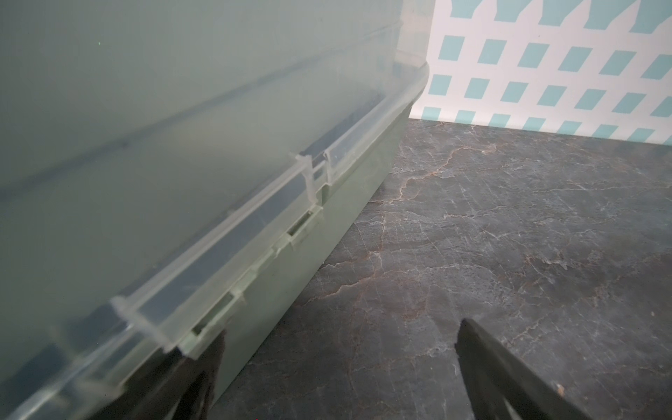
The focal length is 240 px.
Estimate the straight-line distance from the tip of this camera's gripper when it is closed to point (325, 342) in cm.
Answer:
8.4

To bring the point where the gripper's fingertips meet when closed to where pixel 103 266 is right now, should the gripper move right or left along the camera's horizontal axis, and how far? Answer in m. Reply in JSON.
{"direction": "left", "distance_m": 0.059}

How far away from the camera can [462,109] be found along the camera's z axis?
0.405 meters

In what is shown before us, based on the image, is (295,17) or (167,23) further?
(295,17)

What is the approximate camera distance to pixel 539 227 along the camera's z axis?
24.8cm

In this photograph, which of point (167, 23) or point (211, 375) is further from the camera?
point (211, 375)

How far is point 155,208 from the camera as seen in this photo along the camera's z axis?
6.4 cm

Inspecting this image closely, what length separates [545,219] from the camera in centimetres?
25.5

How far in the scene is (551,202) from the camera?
27.3 cm

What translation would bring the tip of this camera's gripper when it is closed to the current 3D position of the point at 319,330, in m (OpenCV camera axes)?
(-0.014, 0.036, 0.077)

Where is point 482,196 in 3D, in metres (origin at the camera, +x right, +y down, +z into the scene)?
(0.166, -0.008, 0.273)

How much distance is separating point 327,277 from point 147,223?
0.151 m

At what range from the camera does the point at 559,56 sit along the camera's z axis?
13.55 inches

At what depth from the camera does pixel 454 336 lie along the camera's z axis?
0.174 m

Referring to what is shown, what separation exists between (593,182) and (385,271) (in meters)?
0.314

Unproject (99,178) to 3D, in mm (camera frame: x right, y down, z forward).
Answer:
(-53, -5, 52)

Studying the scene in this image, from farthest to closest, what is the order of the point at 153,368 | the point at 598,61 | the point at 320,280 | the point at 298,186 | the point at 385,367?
the point at 598,61 → the point at 320,280 → the point at 385,367 → the point at 298,186 → the point at 153,368

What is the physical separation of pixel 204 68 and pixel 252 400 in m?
0.169

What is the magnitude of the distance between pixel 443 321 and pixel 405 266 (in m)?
0.049

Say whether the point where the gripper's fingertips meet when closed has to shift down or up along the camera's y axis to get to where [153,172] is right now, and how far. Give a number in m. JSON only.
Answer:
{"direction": "up", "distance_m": 0.058}

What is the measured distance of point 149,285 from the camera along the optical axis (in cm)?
6.4

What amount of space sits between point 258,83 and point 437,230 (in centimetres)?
21.4

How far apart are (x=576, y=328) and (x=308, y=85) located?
0.256 metres

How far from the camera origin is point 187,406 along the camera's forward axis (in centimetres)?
7.8

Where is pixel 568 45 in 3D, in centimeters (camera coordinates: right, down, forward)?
(32.8, -21.1, 33.4)

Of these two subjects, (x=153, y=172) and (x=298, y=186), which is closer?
(x=153, y=172)

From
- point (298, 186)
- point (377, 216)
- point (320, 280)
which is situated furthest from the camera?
point (377, 216)
